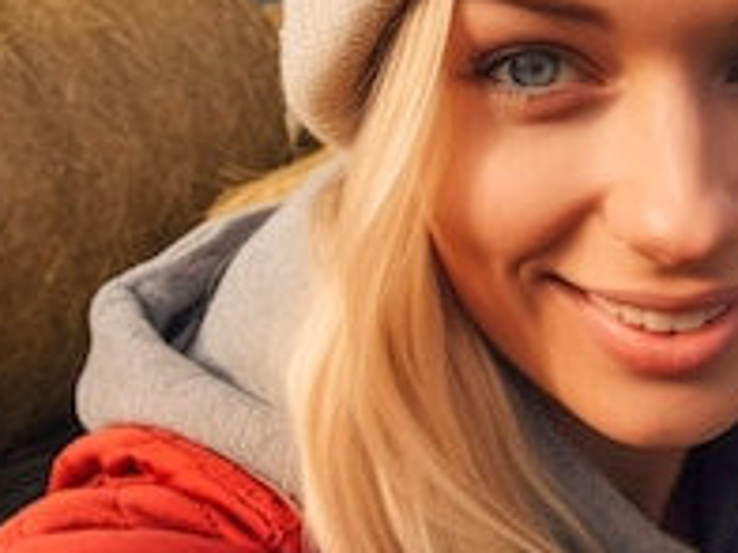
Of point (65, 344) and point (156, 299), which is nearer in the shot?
point (156, 299)

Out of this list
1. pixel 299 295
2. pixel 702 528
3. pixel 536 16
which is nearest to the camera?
pixel 536 16

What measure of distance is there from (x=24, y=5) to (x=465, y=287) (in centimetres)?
342

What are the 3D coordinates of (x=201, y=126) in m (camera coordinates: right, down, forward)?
(-0.67, -0.59, 4.62)

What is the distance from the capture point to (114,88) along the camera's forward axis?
429 centimetres

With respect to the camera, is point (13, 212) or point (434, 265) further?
point (13, 212)

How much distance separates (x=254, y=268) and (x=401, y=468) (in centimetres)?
33

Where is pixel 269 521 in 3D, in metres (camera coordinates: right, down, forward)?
(-0.09, 0.21, 1.03)

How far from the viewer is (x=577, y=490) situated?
4.13 feet

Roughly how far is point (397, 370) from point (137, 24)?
12.0 feet

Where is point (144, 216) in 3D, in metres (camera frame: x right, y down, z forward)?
(-0.84, -0.23, 4.35)

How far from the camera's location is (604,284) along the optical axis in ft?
3.51

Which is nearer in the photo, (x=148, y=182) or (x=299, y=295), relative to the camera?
(x=299, y=295)

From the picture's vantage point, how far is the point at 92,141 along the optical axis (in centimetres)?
414

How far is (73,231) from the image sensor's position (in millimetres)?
4032

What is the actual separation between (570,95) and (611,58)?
5 centimetres

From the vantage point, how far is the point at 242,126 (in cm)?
482

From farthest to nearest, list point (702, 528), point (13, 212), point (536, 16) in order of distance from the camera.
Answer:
point (13, 212), point (702, 528), point (536, 16)

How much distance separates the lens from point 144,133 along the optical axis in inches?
172

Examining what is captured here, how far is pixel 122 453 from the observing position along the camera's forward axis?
1.07 meters

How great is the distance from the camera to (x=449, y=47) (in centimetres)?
107

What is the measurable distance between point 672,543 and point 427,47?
57 cm

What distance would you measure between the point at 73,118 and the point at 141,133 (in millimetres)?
329
